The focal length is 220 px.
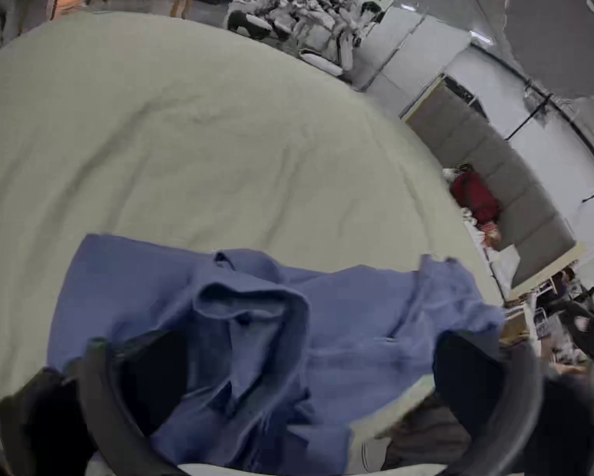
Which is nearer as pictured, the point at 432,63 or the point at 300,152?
the point at 300,152

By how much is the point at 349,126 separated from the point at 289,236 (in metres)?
0.404

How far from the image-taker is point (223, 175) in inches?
7.96

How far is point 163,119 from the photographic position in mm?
197

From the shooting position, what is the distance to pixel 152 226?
14.1 centimetres

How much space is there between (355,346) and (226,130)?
26.6 cm

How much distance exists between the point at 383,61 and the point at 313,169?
3.586m

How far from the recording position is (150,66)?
23.9 cm

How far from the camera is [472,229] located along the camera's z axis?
0.609m

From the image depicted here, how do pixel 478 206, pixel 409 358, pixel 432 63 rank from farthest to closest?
pixel 432 63
pixel 478 206
pixel 409 358

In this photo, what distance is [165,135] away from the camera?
18.8 centimetres

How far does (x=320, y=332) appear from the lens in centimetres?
15.6

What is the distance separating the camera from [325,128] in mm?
394

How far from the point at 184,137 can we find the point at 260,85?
26.8 centimetres

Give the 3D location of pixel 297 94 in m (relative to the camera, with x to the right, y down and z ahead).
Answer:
(-0.004, -0.325, 0.436)

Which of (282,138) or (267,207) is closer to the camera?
(267,207)

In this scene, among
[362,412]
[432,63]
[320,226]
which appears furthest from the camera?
[432,63]

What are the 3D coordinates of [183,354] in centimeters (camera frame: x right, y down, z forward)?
(-4.7, 4.8, 7.6)

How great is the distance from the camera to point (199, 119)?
0.227 metres

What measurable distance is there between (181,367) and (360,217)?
0.847ft

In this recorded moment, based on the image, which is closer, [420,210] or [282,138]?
[282,138]

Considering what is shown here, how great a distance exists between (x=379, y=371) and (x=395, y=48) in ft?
12.477

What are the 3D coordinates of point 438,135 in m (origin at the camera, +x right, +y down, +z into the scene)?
(0.755, -0.544, 0.942)
